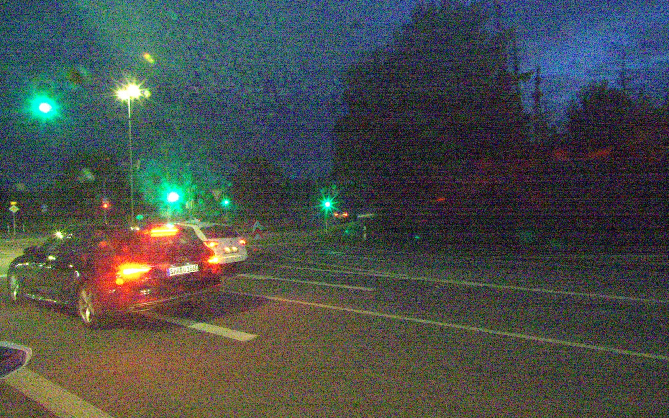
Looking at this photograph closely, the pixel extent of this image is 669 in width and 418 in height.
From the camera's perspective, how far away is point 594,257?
11287mm

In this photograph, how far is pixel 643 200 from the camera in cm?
1492

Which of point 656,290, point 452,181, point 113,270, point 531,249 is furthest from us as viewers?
point 452,181

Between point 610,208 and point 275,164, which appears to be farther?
point 275,164

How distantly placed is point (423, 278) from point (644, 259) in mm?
7573

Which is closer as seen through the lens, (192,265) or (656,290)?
(192,265)

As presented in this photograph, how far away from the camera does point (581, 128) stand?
61.9ft

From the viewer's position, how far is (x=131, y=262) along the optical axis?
4.51 meters

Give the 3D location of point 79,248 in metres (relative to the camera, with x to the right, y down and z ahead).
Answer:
(-4.11, 0.52, 5.49)

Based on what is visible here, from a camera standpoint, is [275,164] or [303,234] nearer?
[303,234]

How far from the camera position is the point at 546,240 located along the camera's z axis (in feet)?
49.4

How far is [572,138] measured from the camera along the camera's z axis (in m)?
19.6

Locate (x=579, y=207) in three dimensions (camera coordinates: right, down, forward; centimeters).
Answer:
(1050, -35, 1468)

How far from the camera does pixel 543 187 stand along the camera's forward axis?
1573cm

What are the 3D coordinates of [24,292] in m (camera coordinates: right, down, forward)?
(-5.54, 1.33, 6.10)

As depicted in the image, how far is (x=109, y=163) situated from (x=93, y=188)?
4.38 metres

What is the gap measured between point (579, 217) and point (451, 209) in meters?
6.31

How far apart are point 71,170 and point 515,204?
193 feet

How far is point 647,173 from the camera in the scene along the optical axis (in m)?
13.6

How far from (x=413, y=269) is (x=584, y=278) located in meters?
4.30

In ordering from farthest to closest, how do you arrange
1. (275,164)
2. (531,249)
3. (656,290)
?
(275,164), (531,249), (656,290)

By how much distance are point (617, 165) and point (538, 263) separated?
7.73m

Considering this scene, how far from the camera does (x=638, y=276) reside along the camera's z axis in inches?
348
